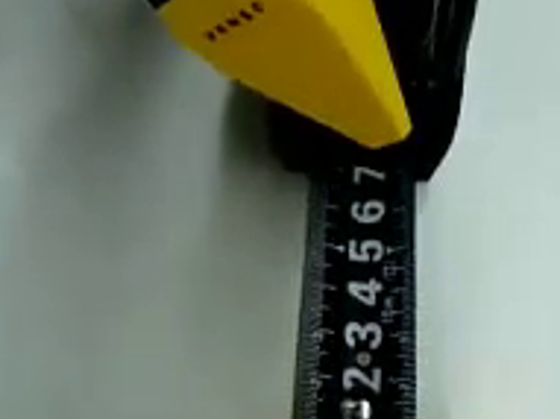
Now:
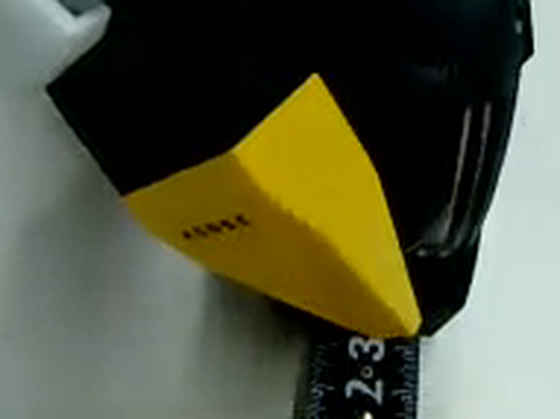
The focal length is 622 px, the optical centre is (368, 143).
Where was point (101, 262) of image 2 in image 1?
[133, 145]
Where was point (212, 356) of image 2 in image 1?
[236, 219]
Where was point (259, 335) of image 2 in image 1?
[279, 199]
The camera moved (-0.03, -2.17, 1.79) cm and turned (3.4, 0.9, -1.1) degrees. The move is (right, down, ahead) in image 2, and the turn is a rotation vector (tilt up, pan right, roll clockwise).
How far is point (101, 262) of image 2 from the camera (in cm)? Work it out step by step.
Match in image 1: (133, 145)
Lens distortion: too large to triangulate
Depth ~ 14.8 cm
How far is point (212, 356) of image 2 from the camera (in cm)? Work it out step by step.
Match in image 1: (236, 219)
Lens distortion: too large to triangulate
Depth ~ 13.6 cm
